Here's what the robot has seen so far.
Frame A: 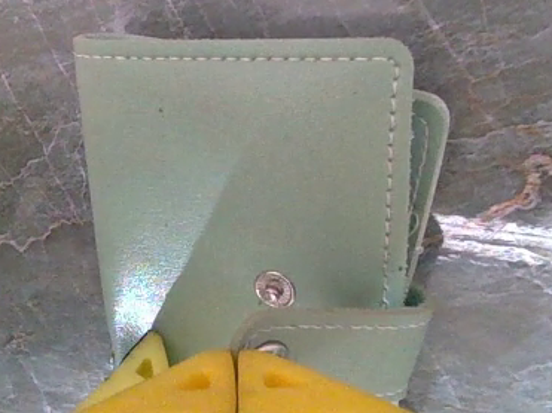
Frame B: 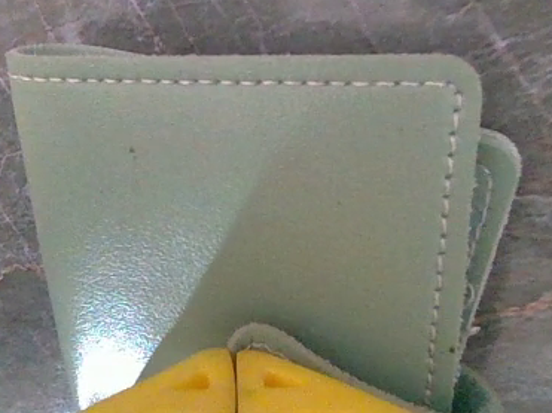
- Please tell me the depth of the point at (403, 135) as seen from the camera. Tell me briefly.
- Relative to the camera, the point at (403, 135) sits at a depth of 7.6 cm.
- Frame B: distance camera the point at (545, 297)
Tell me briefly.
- Looking through the camera, the point at (545, 297) is about 9.3 cm away.
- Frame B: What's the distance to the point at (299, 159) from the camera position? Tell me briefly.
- The point at (299, 159) has a depth from the camera of 8.1 cm.
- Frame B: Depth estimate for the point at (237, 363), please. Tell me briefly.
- The distance between the lens and the point at (237, 363) is 8.7 cm.
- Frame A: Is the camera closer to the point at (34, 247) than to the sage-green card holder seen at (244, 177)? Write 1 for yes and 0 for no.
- 0
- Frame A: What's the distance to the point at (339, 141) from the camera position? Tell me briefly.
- The point at (339, 141) sits 11.0 cm from the camera.
